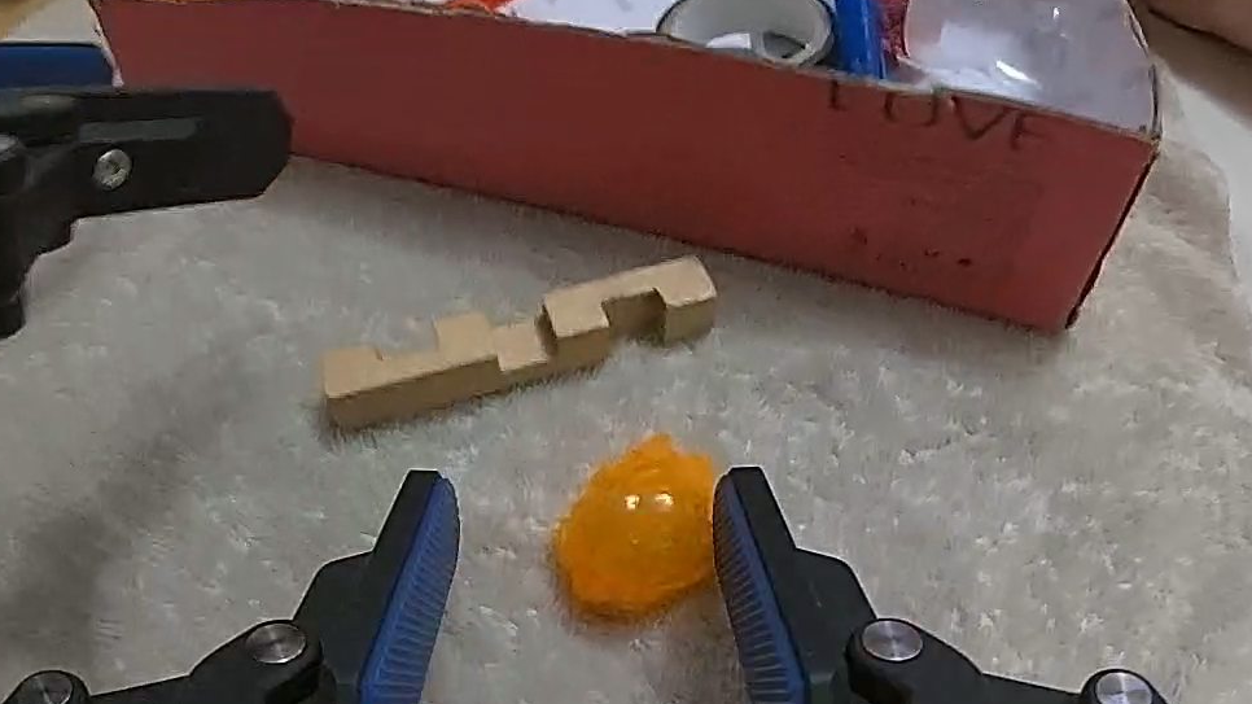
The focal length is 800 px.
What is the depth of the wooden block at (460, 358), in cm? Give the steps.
Physical size ≈ 7.6 cm
Opposite edges: (323, 396), (713, 289)
Apparent size = √((713 − 323)² + (396 − 289)²) = 404 px
Depth = focal length × physical size ÷ apparent size = 800 × 7.6 ÷ 404 = 15.0 cm
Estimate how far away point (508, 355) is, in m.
0.149
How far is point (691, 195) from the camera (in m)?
0.165
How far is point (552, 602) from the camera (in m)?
0.123
